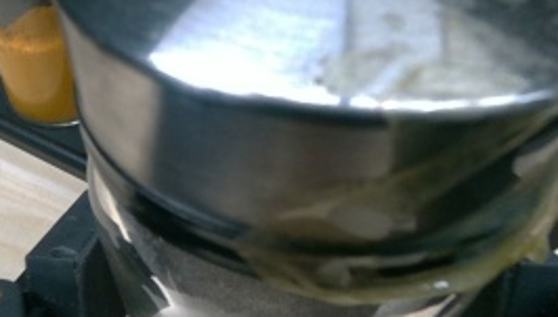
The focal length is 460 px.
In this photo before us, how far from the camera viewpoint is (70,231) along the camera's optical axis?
73 mm

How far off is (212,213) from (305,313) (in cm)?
1.8

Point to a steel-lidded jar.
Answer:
[334,137]

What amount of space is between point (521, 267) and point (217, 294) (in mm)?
46

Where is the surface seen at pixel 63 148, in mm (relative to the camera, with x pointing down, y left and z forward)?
(-5, 99, 200)

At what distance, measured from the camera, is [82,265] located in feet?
0.215

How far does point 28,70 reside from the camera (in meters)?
0.187

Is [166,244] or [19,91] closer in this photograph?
[166,244]

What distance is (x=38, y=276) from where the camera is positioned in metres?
0.065

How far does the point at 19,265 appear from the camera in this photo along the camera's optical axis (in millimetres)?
171

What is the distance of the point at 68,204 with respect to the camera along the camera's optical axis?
19.4cm

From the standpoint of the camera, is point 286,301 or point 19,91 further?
point 19,91

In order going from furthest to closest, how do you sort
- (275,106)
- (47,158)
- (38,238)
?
(47,158)
(38,238)
(275,106)

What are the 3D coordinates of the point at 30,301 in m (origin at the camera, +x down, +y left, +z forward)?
(0.022, 0.038, 0.065)

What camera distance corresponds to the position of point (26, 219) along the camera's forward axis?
186 mm

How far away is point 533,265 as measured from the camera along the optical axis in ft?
0.234
